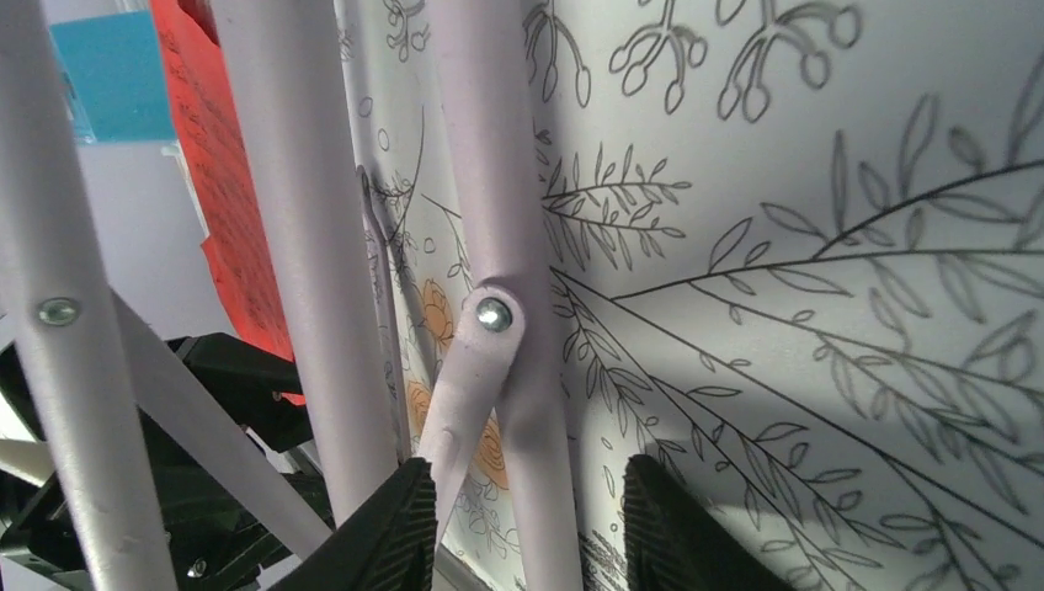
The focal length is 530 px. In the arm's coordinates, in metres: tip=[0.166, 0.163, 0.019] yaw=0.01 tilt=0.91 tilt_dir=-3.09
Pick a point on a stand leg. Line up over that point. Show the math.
Stand leg: at (52, 271)
Spot straight below the gripper: (598, 450)
Offset right in the picture ≈ -0.062 m
Offset up in the picture ≈ 0.038 m
Picture right, in the arm's axes = (cos(yaw), sin(yaw)) = (cos(0.01), sin(0.01)) = (1.000, 0.010)
Picture up, in the arm's axes = (-sin(yaw), cos(yaw)) = (-0.010, 1.000)
Move = offset right * picture right + offset up * picture up = -0.062 * (1.000, 0.010) + 0.038 * (-0.010, 1.000) = (-0.062, 0.037) m
New position = tip + move = (0.166, 0.163) + (-0.062, 0.037) = (0.104, 0.200) m
Length of the move = sqrt((-0.062)^2 + 0.037^2) = 0.072 m
Lined up to begin with (within 0.02 m)? 0.072 >= 0.02, so no
